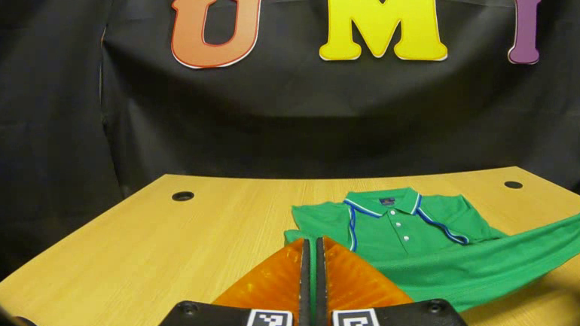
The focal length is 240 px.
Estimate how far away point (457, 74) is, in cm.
55.6
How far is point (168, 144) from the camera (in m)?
0.623
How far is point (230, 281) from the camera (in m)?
0.242
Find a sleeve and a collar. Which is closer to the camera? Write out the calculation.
Sleeve: pixel (321, 220), depth ≈ 38.0 cm
Collar: pixel (367, 201), depth ≈ 43.6 cm
Compare the depths: 38.0 < 43.6
Closer to the camera: sleeve
